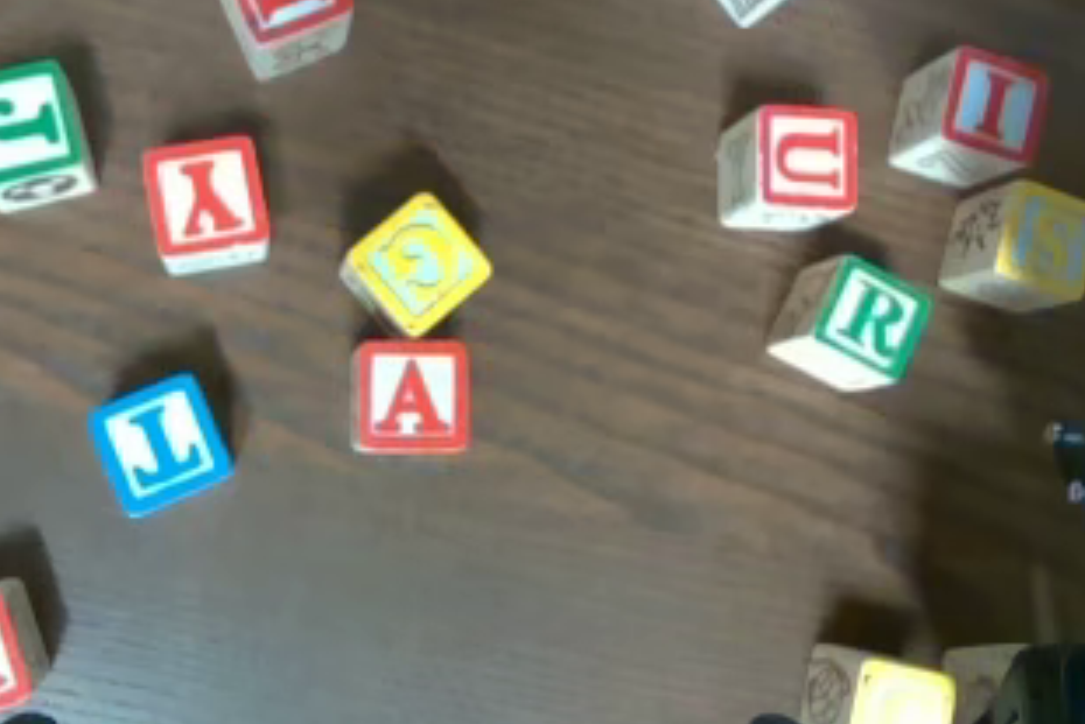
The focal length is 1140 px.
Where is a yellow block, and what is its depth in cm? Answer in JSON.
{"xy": [418, 267], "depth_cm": 31.3}
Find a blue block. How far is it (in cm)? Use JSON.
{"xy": [159, 442], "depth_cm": 30.1}
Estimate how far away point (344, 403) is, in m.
0.34
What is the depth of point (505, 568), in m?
0.34
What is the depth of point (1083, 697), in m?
0.25
